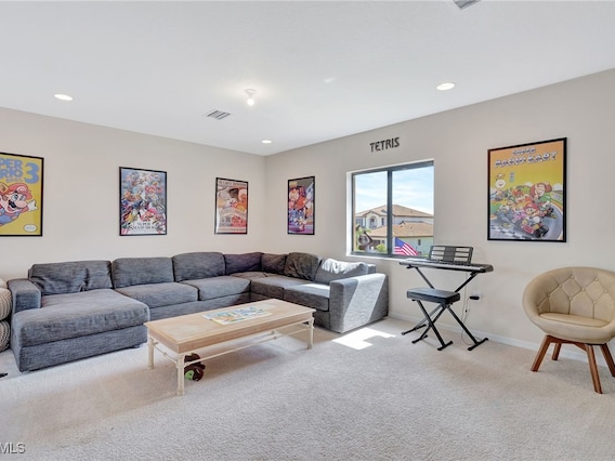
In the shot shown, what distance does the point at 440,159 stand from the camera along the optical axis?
4.14 metres

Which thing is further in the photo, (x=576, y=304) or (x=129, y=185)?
(x=129, y=185)

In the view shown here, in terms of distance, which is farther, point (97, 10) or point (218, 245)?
point (218, 245)

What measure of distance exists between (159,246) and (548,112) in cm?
514

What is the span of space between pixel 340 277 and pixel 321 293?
0.64m

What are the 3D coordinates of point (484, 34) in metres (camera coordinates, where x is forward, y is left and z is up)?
(2.42, -1.27, 1.41)

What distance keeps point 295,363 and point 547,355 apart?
2.45m

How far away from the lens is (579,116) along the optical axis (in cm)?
319

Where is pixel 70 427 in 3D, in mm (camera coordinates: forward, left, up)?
(2020, 1482, -1236)

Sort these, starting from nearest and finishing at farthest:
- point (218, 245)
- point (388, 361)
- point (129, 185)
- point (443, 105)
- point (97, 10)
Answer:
point (97, 10) < point (388, 361) < point (443, 105) < point (129, 185) < point (218, 245)

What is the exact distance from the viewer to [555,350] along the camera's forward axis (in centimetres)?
319

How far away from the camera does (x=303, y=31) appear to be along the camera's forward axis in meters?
2.35

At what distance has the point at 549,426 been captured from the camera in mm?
2163

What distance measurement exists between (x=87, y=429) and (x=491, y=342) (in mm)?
3752

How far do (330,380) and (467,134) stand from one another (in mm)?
3100

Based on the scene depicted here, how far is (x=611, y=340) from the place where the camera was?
2860mm

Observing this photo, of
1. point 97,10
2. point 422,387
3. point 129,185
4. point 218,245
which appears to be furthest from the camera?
point 218,245

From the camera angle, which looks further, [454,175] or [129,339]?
[454,175]

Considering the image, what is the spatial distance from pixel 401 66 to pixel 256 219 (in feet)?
13.4

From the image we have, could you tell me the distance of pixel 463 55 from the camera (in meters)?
2.72

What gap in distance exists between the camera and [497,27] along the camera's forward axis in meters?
2.35

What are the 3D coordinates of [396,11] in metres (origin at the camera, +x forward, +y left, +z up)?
(2.16, -0.57, 1.41)

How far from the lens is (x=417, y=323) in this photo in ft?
14.1
